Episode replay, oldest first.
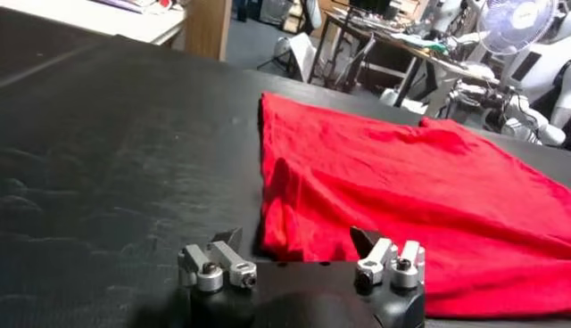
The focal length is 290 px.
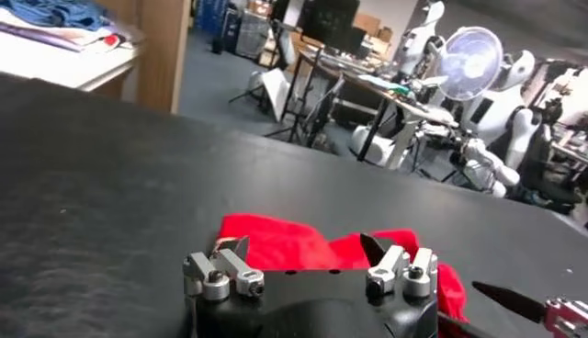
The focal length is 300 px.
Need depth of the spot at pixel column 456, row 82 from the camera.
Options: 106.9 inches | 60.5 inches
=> 60.5 inches
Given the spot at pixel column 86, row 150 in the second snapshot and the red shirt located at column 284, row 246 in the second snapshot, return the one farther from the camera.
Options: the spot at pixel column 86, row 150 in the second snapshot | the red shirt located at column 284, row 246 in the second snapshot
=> the spot at pixel column 86, row 150 in the second snapshot
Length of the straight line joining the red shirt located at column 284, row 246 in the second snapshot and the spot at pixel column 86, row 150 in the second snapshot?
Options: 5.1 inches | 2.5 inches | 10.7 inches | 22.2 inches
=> 10.7 inches
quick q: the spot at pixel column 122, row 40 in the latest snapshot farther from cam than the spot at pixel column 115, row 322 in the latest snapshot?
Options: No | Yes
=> Yes
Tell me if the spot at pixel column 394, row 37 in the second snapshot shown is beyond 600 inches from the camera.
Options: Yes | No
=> No
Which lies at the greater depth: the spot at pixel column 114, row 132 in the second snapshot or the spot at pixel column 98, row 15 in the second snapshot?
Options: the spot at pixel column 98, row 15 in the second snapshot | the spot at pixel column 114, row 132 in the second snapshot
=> the spot at pixel column 98, row 15 in the second snapshot
